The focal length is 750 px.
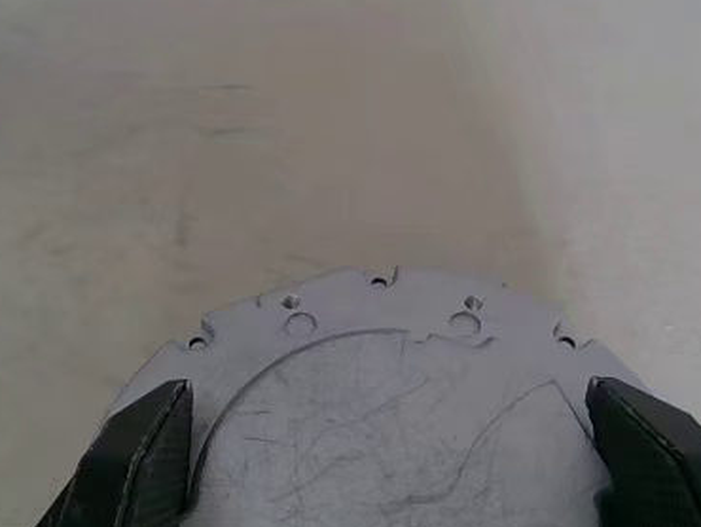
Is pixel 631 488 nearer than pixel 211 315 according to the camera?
Yes

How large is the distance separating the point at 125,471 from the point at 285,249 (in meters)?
0.10

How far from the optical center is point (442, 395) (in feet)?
0.34

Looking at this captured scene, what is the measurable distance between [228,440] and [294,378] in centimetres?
1.3

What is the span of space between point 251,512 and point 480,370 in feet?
0.12

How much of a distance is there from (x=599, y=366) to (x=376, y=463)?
3.8 centimetres

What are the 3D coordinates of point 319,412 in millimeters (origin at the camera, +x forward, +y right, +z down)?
(102, -4, 20)

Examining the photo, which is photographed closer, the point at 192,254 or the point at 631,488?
the point at 631,488

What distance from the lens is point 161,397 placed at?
0.10 meters

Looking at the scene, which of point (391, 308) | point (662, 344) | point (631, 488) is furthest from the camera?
point (662, 344)

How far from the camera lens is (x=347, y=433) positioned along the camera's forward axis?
10.0 centimetres

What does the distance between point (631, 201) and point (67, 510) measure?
158mm

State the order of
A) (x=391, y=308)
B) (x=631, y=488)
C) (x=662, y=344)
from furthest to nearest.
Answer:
(x=662, y=344) → (x=391, y=308) → (x=631, y=488)

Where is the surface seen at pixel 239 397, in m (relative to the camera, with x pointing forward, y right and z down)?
(0.104, -0.016, 0.019)

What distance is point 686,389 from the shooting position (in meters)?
0.15

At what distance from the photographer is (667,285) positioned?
169mm

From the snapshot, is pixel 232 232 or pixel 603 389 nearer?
pixel 603 389

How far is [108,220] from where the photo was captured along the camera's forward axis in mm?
177

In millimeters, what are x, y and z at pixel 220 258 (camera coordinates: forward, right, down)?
(170, -30, -1)

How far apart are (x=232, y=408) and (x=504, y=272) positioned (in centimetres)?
8.7

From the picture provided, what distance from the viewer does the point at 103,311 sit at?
15.9 cm

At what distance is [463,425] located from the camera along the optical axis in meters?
0.10

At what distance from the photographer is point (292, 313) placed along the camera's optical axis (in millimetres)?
116
